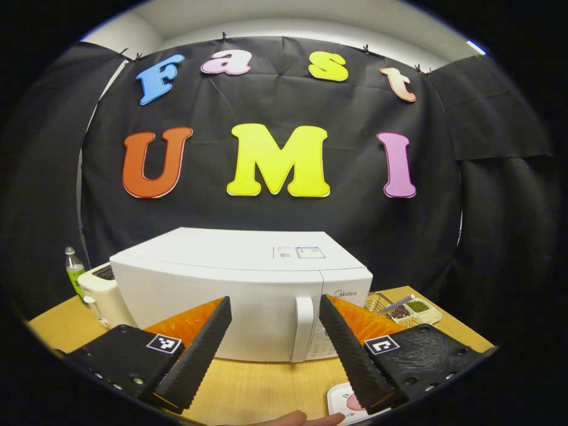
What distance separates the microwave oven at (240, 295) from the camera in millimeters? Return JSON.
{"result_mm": 213}
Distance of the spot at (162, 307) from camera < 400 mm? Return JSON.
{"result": true}
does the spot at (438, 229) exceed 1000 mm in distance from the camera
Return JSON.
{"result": false}
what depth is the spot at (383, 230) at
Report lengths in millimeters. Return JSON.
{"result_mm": 608}
